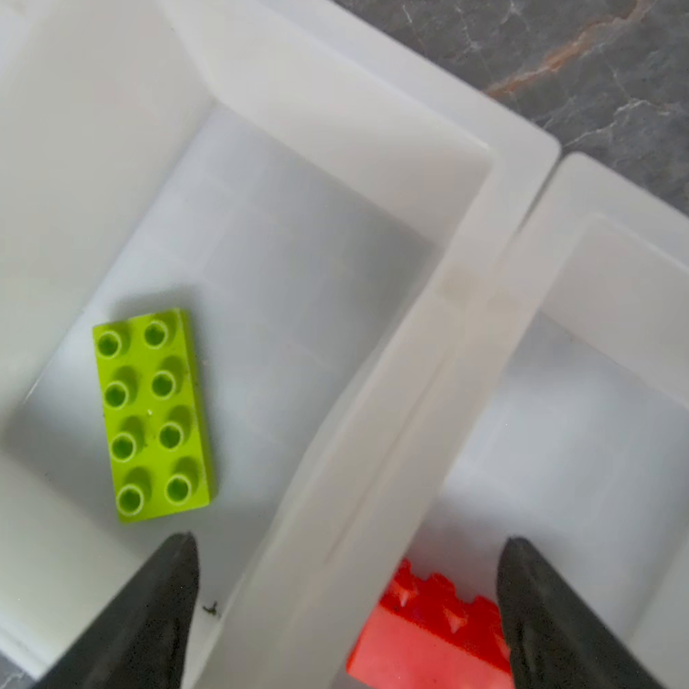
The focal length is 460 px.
Where along the depth axis is the narrow lime green lego, counting from the camera? Answer in a sentence. -> The camera is separated from the narrow lime green lego by 0.156 m.
Width across the narrow lime green lego, please. Answer in a sentence. -> A gripper closing on the narrow lime green lego needs an opening of about 0.033 m.
